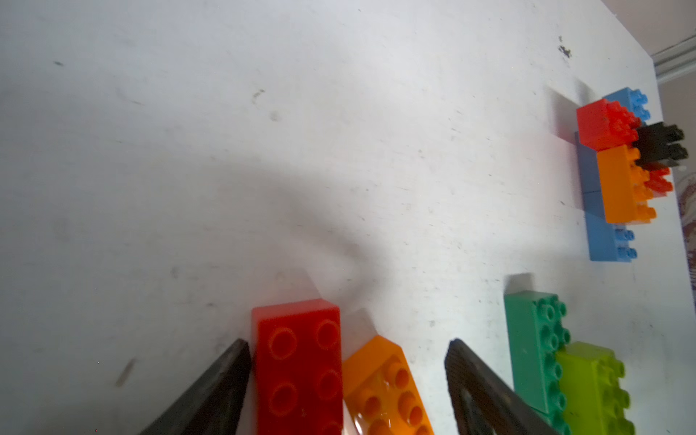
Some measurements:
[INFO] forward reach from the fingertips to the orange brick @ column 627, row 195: 131 mm.
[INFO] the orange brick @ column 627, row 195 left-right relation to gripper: Right.
